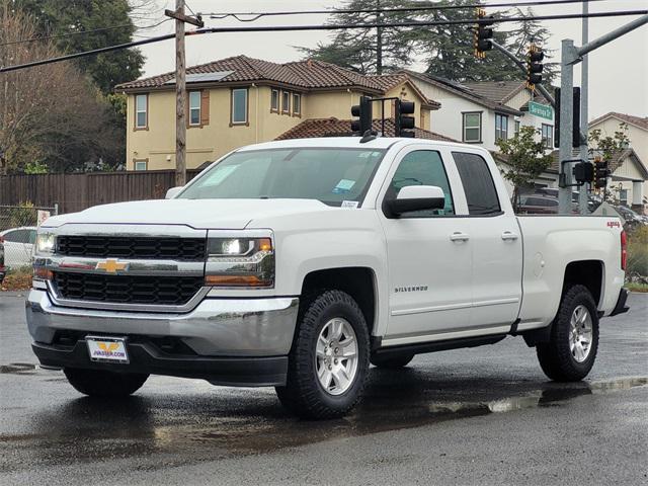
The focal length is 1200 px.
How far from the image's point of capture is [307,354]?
8102mm

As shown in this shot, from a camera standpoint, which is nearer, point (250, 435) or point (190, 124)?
point (250, 435)

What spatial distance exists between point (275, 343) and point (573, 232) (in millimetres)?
4197

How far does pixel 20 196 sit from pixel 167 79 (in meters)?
10.8

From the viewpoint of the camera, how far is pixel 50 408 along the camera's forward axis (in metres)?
8.85

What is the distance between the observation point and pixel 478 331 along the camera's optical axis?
9914 millimetres

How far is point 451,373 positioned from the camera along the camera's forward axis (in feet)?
38.3

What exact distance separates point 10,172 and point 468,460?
2277 inches

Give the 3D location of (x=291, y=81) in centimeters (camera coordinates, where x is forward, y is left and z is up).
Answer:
(5456, 149, 732)

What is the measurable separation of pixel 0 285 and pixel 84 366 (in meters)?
17.5

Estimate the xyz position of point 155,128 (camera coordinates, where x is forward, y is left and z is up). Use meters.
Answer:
(56.47, 7.91, 5.39)

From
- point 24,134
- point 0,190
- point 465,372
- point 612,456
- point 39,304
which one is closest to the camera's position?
point 612,456

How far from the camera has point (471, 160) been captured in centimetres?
1034

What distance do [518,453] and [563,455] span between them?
26 centimetres

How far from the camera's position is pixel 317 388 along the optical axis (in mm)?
8188

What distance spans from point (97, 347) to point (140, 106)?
5033cm

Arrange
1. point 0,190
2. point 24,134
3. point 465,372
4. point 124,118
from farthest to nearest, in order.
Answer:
1. point 124,118
2. point 24,134
3. point 0,190
4. point 465,372

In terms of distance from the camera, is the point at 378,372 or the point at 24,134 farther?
the point at 24,134

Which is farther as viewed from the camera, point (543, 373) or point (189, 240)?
point (543, 373)

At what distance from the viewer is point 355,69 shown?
7706 cm

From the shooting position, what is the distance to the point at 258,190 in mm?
9445

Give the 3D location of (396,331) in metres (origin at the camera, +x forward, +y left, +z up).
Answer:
(9.04, -0.54, -0.67)

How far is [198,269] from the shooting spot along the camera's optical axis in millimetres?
7859
